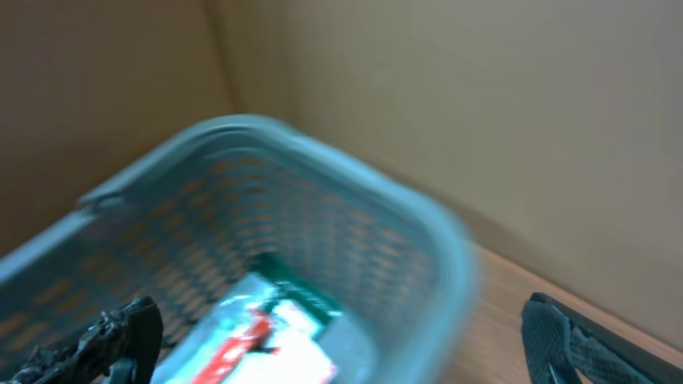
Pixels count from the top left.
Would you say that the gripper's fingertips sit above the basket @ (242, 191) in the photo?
no
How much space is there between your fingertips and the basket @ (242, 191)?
313 millimeters
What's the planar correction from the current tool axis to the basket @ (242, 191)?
111 millimeters left; 96 millimeters down
